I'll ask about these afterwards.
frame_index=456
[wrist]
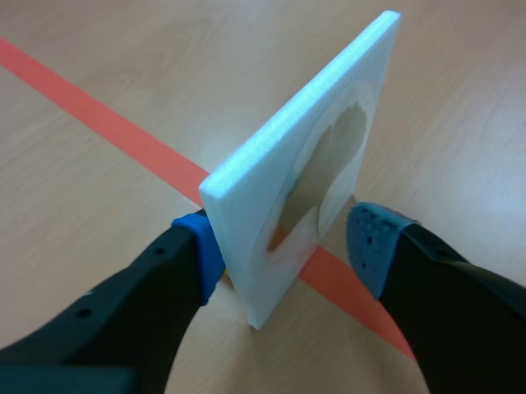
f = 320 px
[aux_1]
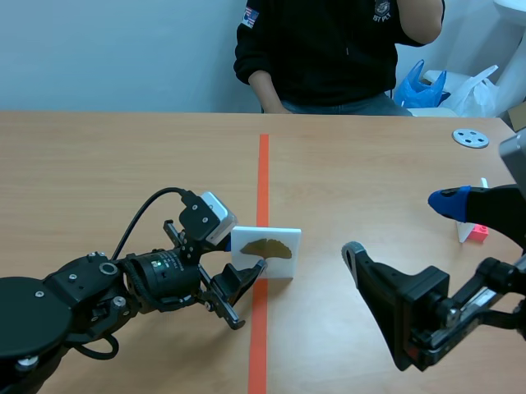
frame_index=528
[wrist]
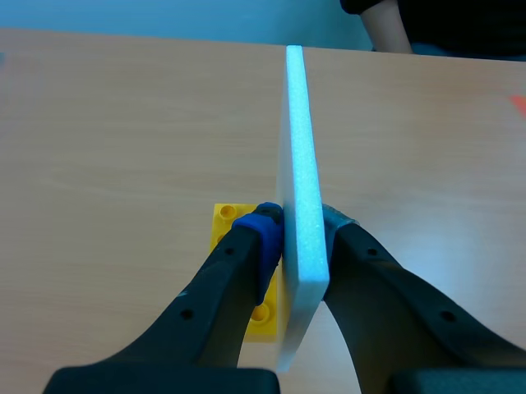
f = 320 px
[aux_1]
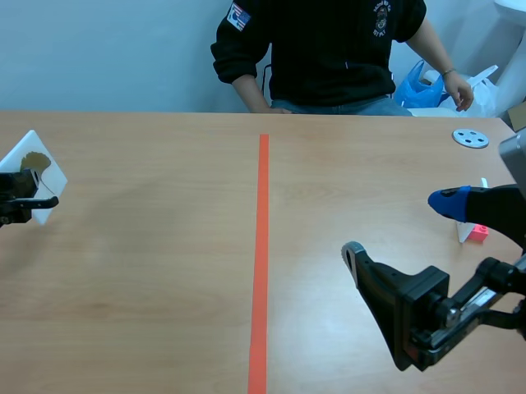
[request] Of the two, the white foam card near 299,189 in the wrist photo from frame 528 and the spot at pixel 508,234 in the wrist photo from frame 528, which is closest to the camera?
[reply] The white foam card near 299,189 in the wrist photo from frame 528
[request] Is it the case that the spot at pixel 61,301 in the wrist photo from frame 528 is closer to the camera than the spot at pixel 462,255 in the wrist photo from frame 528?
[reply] Yes
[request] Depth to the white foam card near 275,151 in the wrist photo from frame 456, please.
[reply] Roughly 8.1 cm
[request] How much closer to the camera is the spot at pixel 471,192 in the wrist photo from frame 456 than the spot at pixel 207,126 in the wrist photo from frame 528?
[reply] 15.4 cm
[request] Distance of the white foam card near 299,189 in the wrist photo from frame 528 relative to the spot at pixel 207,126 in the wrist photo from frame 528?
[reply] Roughly 25.3 cm
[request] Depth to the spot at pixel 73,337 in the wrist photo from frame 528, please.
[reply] Roughly 19.8 cm
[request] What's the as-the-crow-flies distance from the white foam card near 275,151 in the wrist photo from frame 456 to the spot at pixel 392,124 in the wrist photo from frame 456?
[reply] Roughly 13.6 cm
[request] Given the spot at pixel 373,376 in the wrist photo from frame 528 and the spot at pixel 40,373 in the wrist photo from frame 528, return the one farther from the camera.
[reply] The spot at pixel 40,373 in the wrist photo from frame 528
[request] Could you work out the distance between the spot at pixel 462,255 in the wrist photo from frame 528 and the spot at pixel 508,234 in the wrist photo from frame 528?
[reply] Roughly 5.0 cm
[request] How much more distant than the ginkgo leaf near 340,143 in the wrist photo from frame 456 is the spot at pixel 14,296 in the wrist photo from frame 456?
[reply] Roughly 3.3 cm
